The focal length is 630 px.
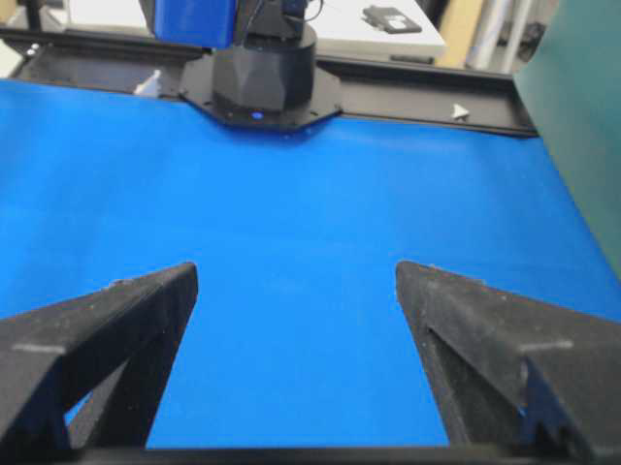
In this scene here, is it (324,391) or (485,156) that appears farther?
(485,156)

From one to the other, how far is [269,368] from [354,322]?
88 millimetres

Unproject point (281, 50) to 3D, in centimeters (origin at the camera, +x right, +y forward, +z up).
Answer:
(-2.8, 70.8, 21.3)

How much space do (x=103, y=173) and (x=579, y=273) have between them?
478mm

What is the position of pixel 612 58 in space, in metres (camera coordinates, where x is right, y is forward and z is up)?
(0.330, 0.681, 0.197)

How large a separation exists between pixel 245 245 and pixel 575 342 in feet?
1.630

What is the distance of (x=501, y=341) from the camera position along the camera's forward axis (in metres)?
0.103

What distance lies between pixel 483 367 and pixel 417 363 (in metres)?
0.398

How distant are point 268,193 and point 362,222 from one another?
0.101m

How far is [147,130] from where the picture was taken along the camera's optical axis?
2.309 feet

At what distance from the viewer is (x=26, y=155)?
64.1 centimetres

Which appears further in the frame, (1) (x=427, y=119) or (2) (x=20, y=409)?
(1) (x=427, y=119)

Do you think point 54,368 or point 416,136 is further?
point 416,136

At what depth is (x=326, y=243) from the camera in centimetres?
59.7

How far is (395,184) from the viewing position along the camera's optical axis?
0.683m

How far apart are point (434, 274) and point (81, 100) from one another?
2.237ft

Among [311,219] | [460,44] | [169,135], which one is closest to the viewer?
[311,219]

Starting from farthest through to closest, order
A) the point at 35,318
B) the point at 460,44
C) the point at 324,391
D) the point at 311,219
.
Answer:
the point at 460,44 > the point at 311,219 > the point at 324,391 > the point at 35,318

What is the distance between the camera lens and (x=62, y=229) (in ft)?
1.852

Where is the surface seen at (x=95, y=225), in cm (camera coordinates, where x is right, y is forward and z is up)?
(-19.2, 57.4, 1.4)

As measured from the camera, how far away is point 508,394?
105mm

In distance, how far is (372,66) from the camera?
88.0cm

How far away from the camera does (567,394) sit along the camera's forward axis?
0.083 meters
